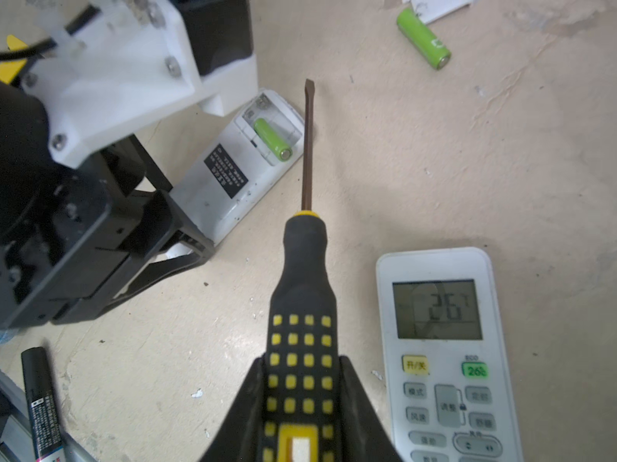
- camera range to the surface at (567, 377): 12.7 centimeters
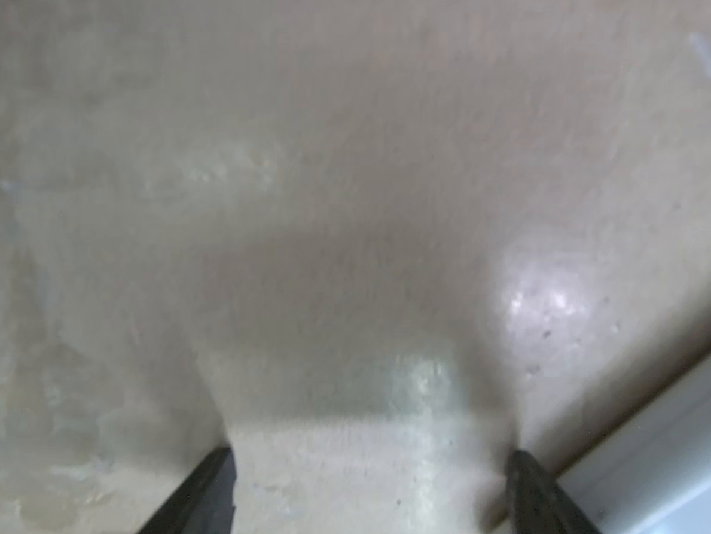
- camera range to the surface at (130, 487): 10.3 centimeters
